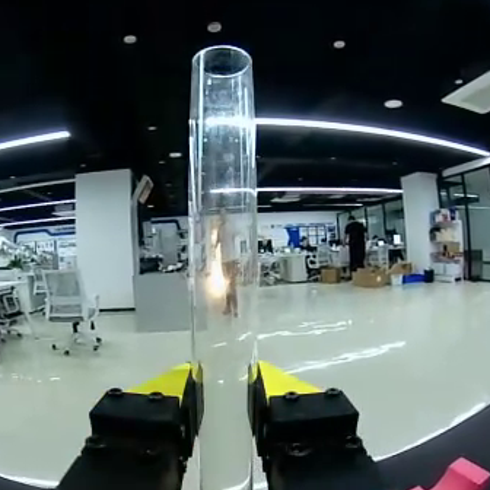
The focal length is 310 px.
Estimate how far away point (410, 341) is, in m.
2.60
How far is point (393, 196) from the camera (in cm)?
584.0
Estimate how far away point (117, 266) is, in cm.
469.5
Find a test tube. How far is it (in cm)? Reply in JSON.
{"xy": [220, 199], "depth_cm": 9.4}
